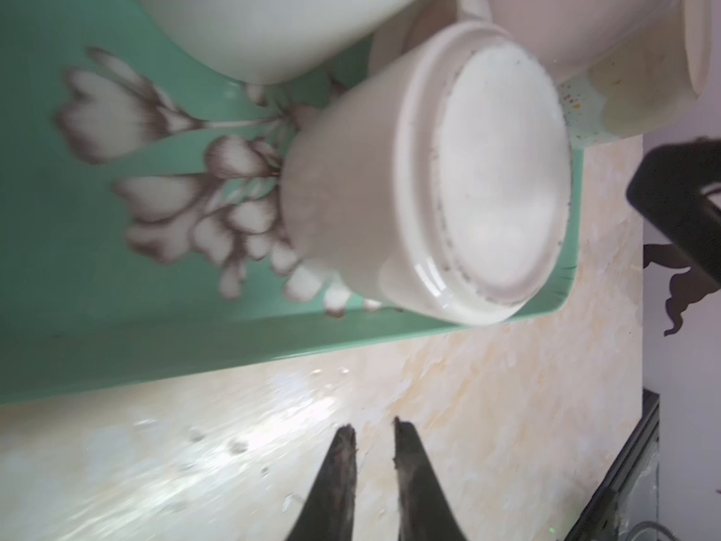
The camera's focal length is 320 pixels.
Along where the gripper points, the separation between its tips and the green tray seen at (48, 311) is 17 millimetres.
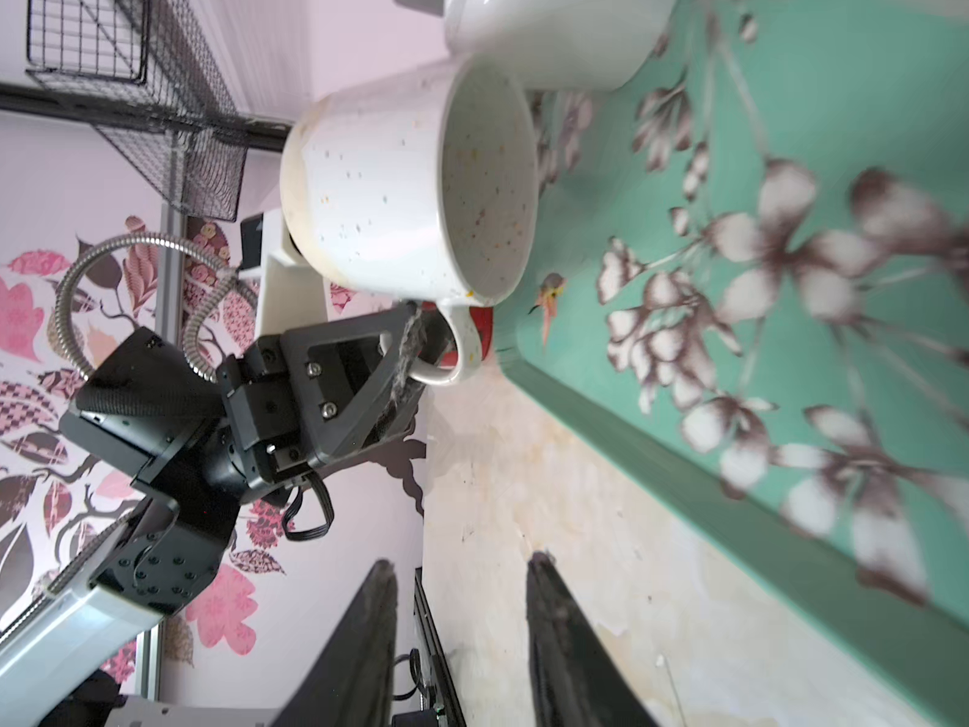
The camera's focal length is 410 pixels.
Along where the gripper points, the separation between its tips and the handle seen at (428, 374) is 109 millimetres.
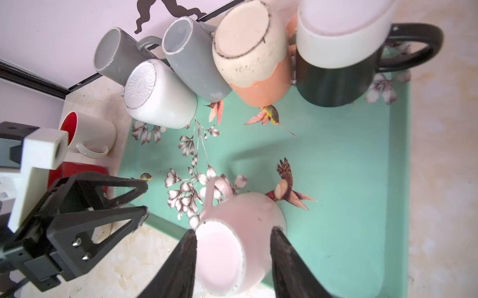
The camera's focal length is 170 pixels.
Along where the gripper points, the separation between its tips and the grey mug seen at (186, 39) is 176 millimetres.
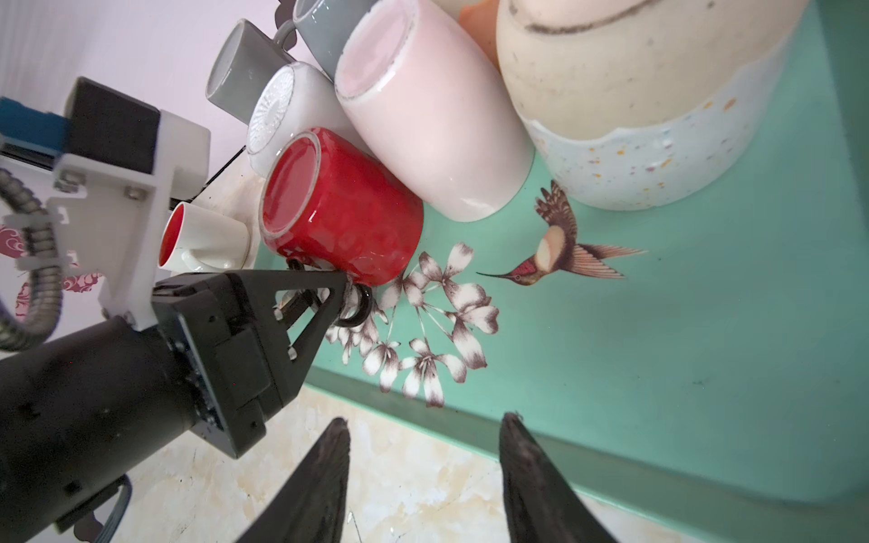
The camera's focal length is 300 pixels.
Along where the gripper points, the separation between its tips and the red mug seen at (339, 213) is 115 millimetres.
